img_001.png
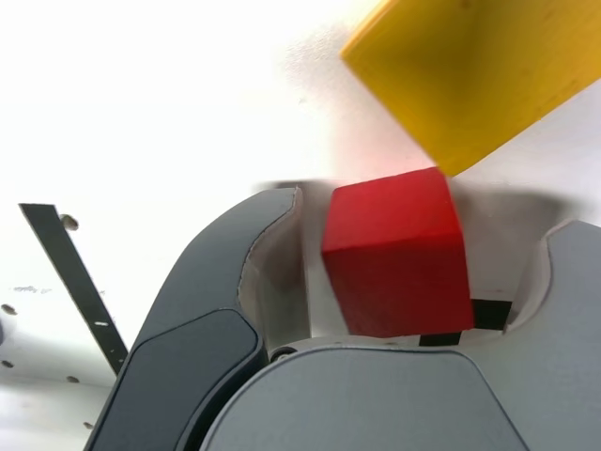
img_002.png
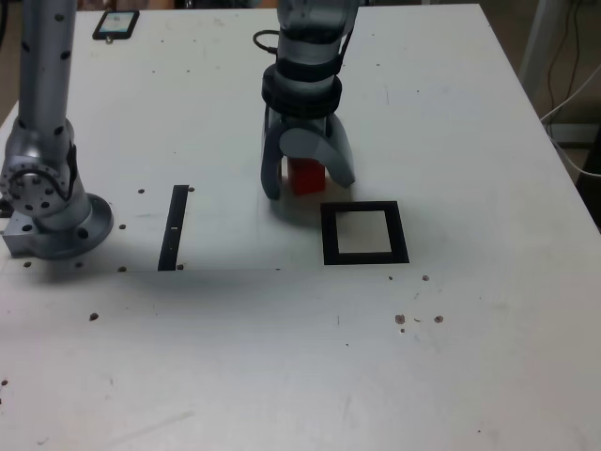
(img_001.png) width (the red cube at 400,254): 39 mm
